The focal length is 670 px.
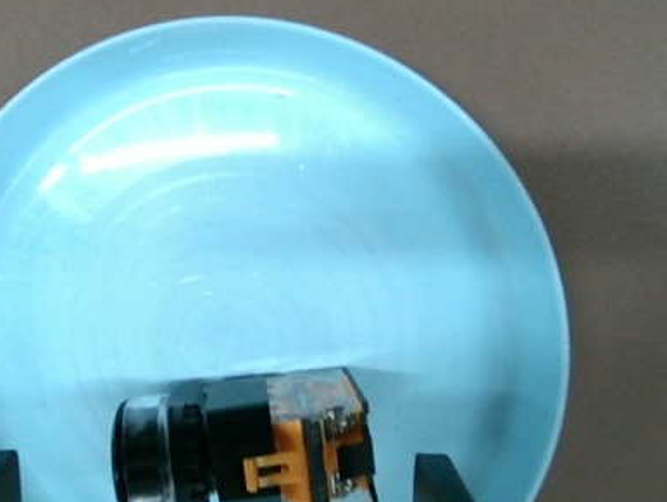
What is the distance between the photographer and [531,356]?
0.630 ft

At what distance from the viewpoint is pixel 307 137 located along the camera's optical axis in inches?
7.41

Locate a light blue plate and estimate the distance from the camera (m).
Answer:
(221, 199), 0.192 m

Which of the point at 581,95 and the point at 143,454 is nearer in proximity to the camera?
the point at 143,454

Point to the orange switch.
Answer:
[245,447]

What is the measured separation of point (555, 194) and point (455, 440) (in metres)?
0.077

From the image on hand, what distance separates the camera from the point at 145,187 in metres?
0.190

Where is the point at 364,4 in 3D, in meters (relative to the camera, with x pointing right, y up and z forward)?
(0.009, 0.071, 0.193)

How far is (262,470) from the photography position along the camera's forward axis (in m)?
0.170

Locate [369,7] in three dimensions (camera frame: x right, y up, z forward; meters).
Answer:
(0.010, 0.070, 0.193)

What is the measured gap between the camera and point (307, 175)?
191mm

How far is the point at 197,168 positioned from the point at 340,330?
63mm

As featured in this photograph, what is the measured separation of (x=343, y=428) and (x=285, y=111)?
0.087m

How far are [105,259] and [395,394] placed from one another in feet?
0.310

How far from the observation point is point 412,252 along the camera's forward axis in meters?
0.194

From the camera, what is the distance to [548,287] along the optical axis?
187 mm

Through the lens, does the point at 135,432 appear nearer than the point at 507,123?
Yes

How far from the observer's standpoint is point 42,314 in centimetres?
19.4
